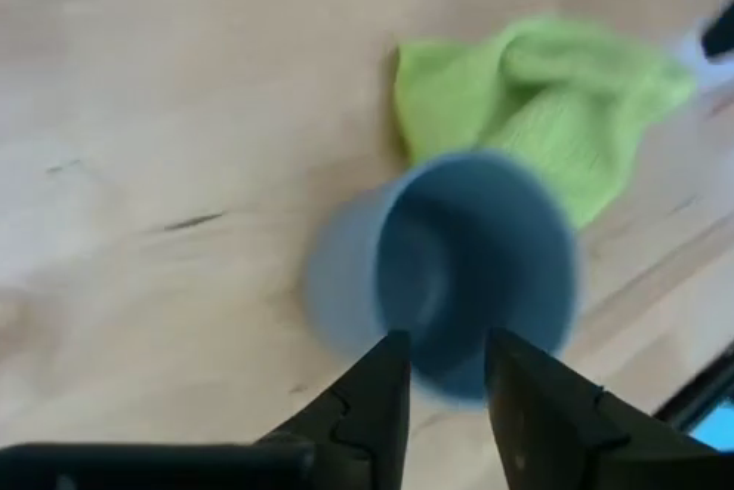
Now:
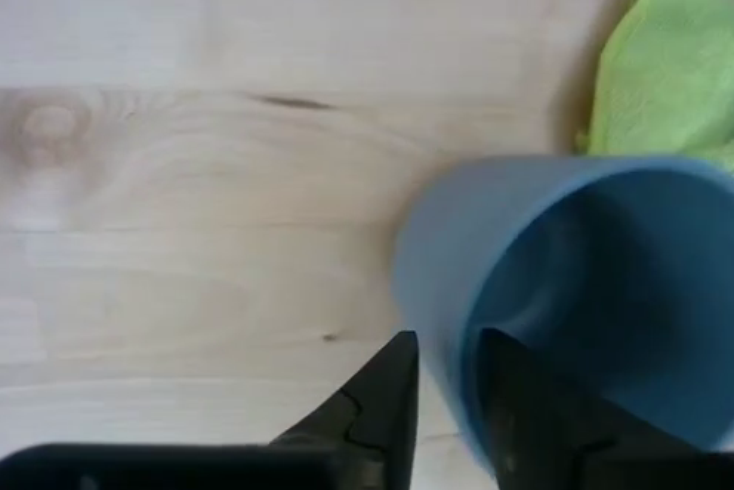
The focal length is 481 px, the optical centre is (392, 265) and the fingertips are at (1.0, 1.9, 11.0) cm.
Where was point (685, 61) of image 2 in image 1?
[449, 86]
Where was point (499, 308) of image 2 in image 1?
[405, 306]
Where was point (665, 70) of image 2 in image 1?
[439, 96]
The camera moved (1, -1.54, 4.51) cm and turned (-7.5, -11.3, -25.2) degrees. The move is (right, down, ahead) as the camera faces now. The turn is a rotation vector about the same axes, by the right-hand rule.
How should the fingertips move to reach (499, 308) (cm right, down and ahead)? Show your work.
Same point in image 1: (405, 306)
Lens distortion: small
Without the rotation = (405, 306) rotated by (7.5, 11.3, 25.2) degrees = (493, 268)
Disparity in y = 268 - 308 = -40 px
Pixels from centre = 268 - 265 = 3 px
Depth = (focal length · move down - pixels from centre · move ahead) / disparity = (481 · (-1.54) - 3 · 4.51) / (-40) = (-740.74 - 13.53) / (-40) = -754.27 / (-40) = 18.9 cm
Right of the camera = (x - centre x) · depth / focal length = (499 - 392) · 18.9 / 481 = 4.2 cm
Down from the camera = (y - centre y) · depth / focal length = (308 - 265) · 18.9 / 481 = 1.7 cm
From the fingertips = (right, down, depth) - fingertips = (4.2, 1.7, 18.9) - (1.0, 1.9, 11.0) = (3.2, -0.2, 7.9) cm
Would the fingertips close on that exact spot? no
